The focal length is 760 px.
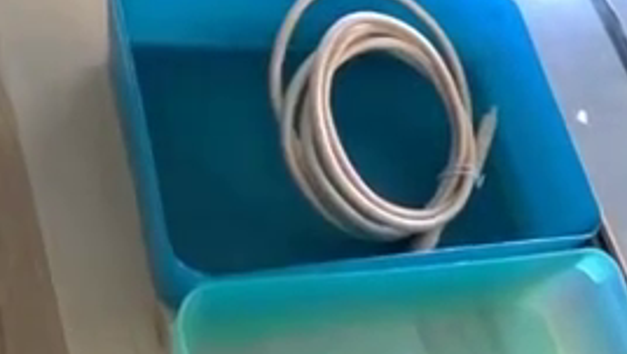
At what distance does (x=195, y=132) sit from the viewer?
1.483 feet

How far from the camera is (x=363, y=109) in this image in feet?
1.653

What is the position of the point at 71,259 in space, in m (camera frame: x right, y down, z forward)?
(-0.112, 0.041, 0.393)

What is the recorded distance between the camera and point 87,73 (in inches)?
17.68

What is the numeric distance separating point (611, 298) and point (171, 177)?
0.258 metres

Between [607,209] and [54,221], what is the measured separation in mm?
1672

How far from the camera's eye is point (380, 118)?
1.660ft

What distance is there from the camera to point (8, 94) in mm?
428

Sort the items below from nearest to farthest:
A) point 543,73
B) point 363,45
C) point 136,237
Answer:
point 136,237
point 363,45
point 543,73

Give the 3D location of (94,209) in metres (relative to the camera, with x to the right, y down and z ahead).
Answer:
(-0.105, 0.018, 0.410)

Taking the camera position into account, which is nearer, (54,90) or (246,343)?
(246,343)

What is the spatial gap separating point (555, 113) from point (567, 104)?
1.587 meters

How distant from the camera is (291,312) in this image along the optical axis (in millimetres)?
383

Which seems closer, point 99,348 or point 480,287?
point 99,348

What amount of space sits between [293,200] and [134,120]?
0.113 metres

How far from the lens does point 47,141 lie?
420 mm

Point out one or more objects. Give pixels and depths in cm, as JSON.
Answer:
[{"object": "blue bin", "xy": [193, 116], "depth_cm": 45.8}]

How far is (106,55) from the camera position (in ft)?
1.502
